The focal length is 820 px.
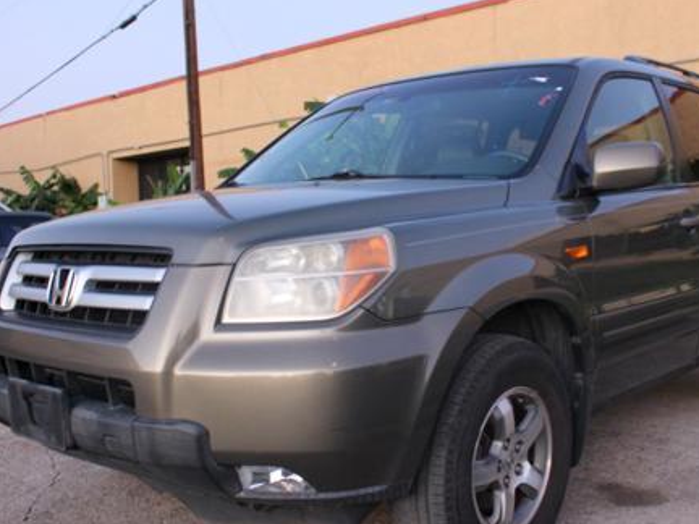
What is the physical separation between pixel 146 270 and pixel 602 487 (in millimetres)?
2240

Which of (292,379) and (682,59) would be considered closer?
(292,379)

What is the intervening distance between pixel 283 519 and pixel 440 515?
46 centimetres

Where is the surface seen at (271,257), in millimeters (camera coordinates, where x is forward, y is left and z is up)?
(2326, 222, 11)

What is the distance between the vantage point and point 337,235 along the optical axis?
2353 millimetres

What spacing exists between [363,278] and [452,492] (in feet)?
2.27

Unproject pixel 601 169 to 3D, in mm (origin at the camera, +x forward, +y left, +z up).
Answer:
(3020, -925, 342)

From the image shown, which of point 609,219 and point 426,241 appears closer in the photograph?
point 426,241

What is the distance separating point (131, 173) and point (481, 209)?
71.6ft

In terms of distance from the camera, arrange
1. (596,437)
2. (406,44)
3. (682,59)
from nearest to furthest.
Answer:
1. (596,437)
2. (682,59)
3. (406,44)

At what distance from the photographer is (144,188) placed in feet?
77.9

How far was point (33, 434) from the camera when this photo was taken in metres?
2.69

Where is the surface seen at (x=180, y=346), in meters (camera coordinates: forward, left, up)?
(2.27, 0.47, -0.24)

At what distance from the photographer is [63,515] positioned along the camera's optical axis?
11.0ft

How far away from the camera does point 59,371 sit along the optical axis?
2.60 m

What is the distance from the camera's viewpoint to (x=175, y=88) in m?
20.6

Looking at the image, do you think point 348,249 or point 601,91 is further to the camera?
point 601,91

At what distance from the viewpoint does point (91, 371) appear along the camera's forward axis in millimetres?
2446

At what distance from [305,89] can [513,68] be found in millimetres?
13646

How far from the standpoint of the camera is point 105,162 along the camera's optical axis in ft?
76.0

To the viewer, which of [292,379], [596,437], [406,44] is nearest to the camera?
[292,379]

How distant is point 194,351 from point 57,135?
81.5ft

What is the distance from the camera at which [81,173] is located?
24.3m
